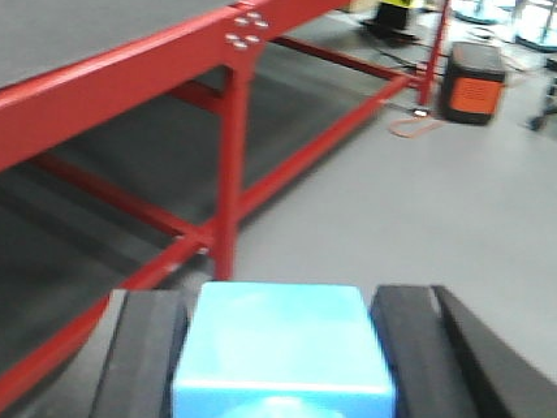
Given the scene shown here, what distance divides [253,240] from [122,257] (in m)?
0.364

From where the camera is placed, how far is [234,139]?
1427 mm

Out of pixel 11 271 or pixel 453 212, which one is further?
pixel 453 212

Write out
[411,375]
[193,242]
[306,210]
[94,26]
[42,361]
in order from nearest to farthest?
1. [411,375]
2. [94,26]
3. [42,361]
4. [193,242]
5. [306,210]

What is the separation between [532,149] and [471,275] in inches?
33.74

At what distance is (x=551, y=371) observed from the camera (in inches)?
61.38

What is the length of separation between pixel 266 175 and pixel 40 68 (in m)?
1.097

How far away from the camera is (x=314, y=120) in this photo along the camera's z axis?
2.496 m

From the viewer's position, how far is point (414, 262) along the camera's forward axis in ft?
6.046

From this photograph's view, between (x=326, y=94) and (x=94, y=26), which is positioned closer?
(x=94, y=26)

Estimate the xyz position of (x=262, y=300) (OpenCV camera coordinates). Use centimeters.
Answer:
(-0.3, 1.5, 10.8)

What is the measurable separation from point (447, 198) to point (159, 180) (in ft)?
3.060

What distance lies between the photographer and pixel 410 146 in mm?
2383

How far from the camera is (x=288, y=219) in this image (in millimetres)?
1960

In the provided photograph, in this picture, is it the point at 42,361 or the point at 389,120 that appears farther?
the point at 389,120

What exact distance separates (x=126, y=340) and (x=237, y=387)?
0.021m

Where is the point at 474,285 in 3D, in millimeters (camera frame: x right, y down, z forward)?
(528, 206, 1786)

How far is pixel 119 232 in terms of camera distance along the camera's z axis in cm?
184.5

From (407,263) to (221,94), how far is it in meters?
0.773

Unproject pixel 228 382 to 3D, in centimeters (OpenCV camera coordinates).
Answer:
(-0.7, 2.4, 9.1)

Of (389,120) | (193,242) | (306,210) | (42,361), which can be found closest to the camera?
(42,361)

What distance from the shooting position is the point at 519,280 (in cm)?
181.6

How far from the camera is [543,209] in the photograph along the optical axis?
2.114 meters
